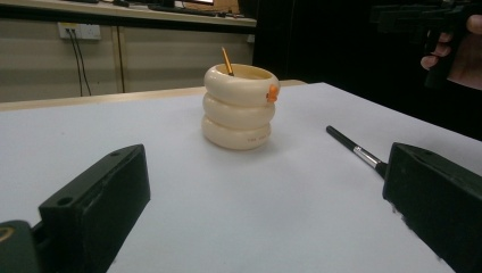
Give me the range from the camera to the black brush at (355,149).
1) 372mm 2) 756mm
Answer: 1
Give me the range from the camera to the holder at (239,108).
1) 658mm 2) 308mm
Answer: 2
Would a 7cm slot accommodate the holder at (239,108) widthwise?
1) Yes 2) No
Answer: 2
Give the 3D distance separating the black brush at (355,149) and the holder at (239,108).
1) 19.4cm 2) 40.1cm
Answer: 1
